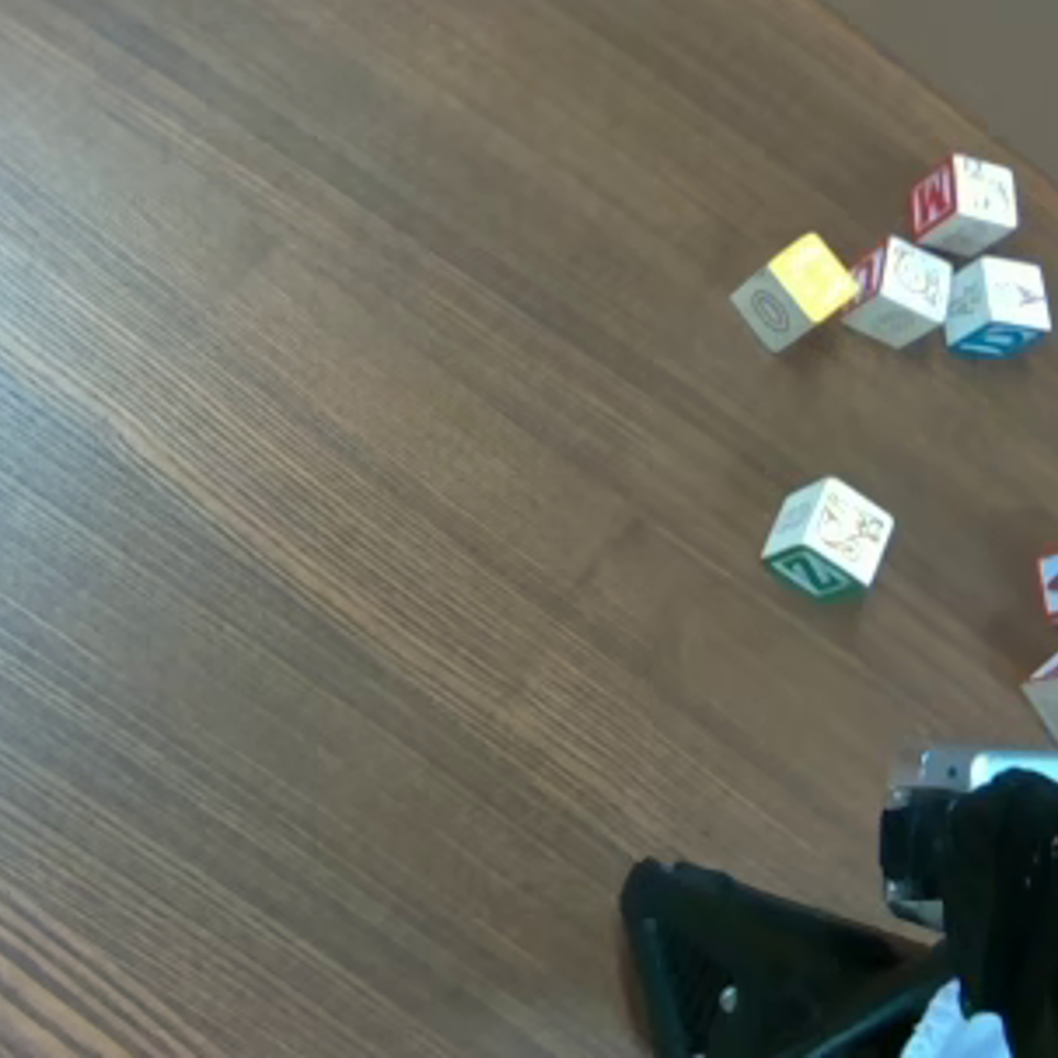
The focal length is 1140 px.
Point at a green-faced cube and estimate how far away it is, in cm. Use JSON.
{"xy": [836, 529], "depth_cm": 40.5}
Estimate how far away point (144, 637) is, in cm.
35.5
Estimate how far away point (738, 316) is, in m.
0.463
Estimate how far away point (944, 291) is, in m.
0.459
